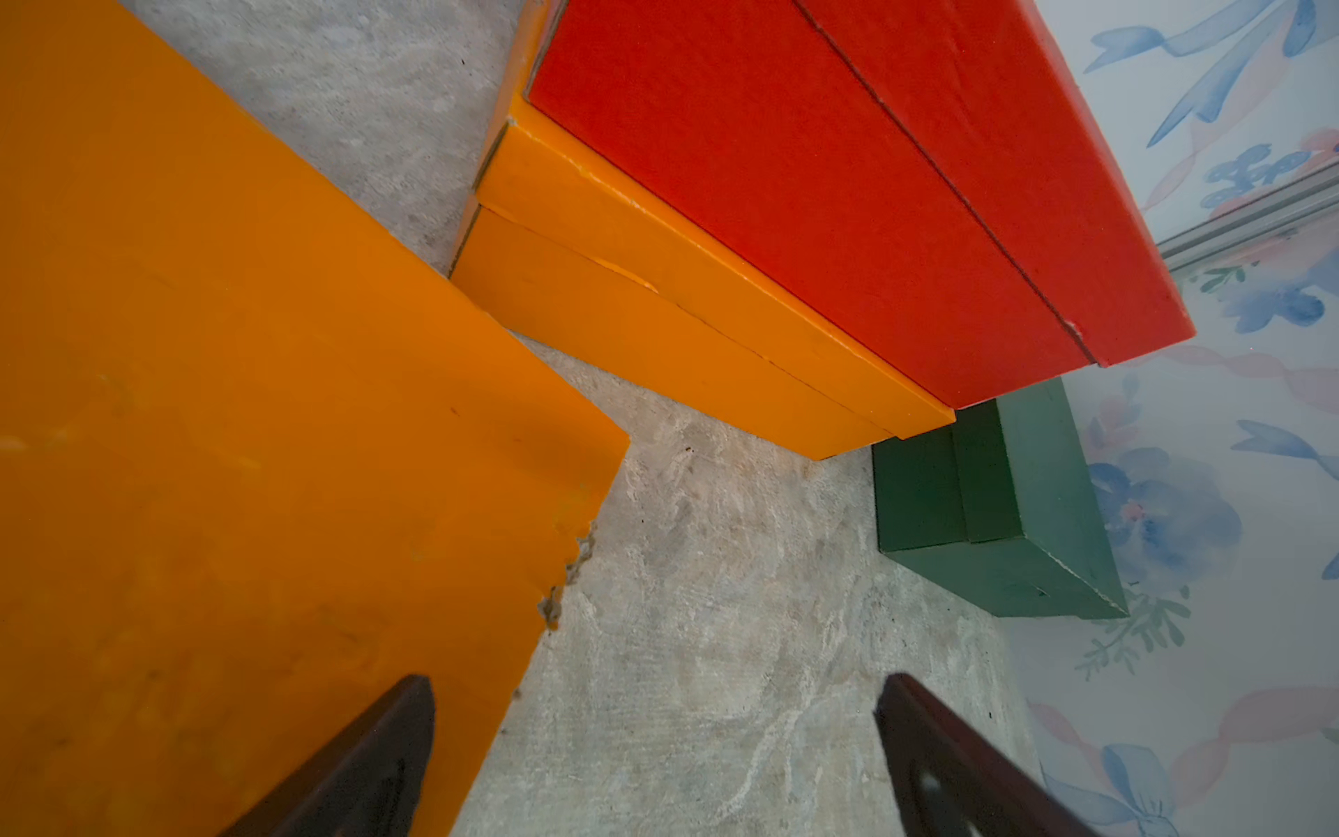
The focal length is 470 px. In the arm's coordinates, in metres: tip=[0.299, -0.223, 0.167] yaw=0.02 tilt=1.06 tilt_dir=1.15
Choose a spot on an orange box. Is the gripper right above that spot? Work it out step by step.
Orange box: pixel (304, 478)
Going straight down, the gripper lands at: (572, 685)
Offset right in the image ≈ -0.068 m
Offset up in the image ≈ 0.040 m
Image right, in the arm's axes = (cos(yaw), sin(yaw)) = (cos(0.02), sin(0.02)) = (1.000, 0.020)
Image up, in the arm's axes = (-sin(yaw), cos(yaw)) = (-0.020, 1.000)
Move = offset right × image right + offset up × image up = -0.068 × (1.000, 0.020) + 0.040 × (-0.020, 1.000) = (-0.069, 0.039) m
Goal = tip + move = (0.299, -0.223) + (-0.069, 0.039) = (0.230, -0.184) m
Distance to move = √((-0.069)² + 0.039²) = 0.079 m
Lined up (within 0.02 m)? 0.079 ≥ 0.02, so no
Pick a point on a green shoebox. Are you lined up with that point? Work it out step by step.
Green shoebox: pixel (983, 489)
Going straight down, the gripper lands at: (572, 685)
Offset right in the image ≈ 0.373 m
Offset up in the image ≈ 0.124 m
Image right, in the arm's axes = (cos(yaw), sin(yaw)) = (cos(0.02), sin(0.02)) = (1.000, 0.020)
Image up, in the arm's axes = (-sin(yaw), cos(yaw)) = (-0.020, 1.000)
Move = offset right × image right + offset up × image up = 0.373 × (1.000, 0.020) + 0.124 × (-0.020, 1.000) = (0.371, 0.131) m
Goal = tip + move = (0.299, -0.223) + (0.371, 0.131) = (0.670, -0.092) m
Distance to move = √(0.371² + 0.131²) = 0.393 m
Lined up (within 0.02 m)? 0.393 ≥ 0.02, so no
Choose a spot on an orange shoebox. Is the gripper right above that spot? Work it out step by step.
Orange shoebox: pixel (713, 335)
Going straight down, the gripper lands at: (572, 685)
Offset right in the image ≈ 0.093 m
Offset up in the image ≈ 0.162 m
Image right, in the arm's axes = (cos(yaw), sin(yaw)) = (cos(0.02), sin(0.02)) = (1.000, 0.020)
Image up, in the arm's axes = (-sin(yaw), cos(yaw)) = (-0.020, 1.000)
Move = offset right × image right + offset up × image up = 0.093 × (1.000, 0.020) + 0.162 × (-0.020, 1.000) = (0.090, 0.164) m
Goal = tip + move = (0.299, -0.223) + (0.090, 0.164) = (0.389, -0.059) m
Distance to move = √(0.090² + 0.164²) = 0.187 m
Lined up (within 0.02 m)? 0.187 ≥ 0.02, so no
